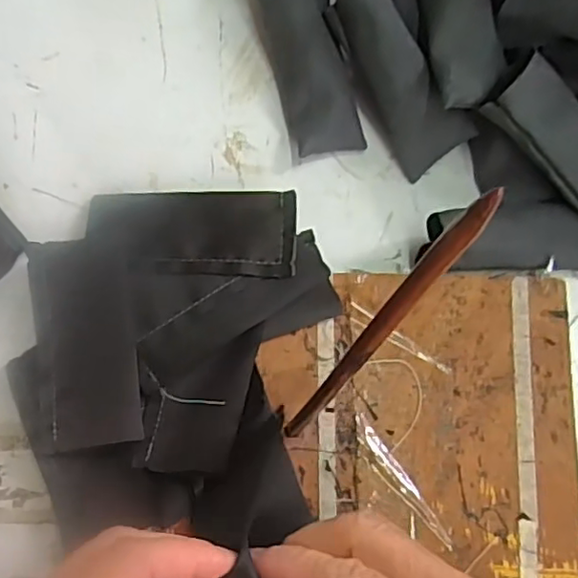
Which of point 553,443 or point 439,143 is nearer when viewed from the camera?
point 553,443

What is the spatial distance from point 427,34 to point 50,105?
218 millimetres

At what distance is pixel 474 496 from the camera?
324mm

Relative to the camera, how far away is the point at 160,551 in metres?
0.162

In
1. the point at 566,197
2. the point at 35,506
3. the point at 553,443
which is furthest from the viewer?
the point at 566,197

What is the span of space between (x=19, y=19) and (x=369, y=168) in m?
0.234

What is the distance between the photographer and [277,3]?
39.4 cm

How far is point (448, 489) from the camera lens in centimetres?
32.2

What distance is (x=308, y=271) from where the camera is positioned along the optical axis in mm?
341

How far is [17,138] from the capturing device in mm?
368

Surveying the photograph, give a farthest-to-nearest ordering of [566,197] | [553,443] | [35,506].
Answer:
1. [566,197]
2. [553,443]
3. [35,506]

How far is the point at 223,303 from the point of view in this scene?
32.2cm

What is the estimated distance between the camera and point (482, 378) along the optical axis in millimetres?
347

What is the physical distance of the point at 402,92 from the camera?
0.378 m

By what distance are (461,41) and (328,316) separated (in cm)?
15.7

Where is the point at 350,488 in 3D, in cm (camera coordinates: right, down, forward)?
(3.2, 10.7, 31.3)

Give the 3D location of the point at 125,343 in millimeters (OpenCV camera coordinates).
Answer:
(-86, 29, 308)

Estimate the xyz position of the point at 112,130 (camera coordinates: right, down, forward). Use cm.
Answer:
(-11.0, -9.1, 38.2)

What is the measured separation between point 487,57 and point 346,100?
2.93 inches

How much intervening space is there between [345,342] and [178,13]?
232 mm

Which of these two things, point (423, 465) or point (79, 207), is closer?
point (423, 465)

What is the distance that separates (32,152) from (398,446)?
27.2 cm

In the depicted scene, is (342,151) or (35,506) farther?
(342,151)
